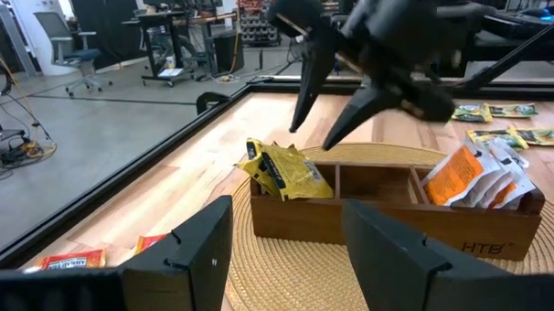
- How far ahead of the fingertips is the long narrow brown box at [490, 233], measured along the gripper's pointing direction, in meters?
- It's 0.109 m.
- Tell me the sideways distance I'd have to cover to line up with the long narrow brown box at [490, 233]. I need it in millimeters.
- About 176 mm right.
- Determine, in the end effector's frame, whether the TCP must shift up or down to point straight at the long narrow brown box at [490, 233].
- The gripper should go down.
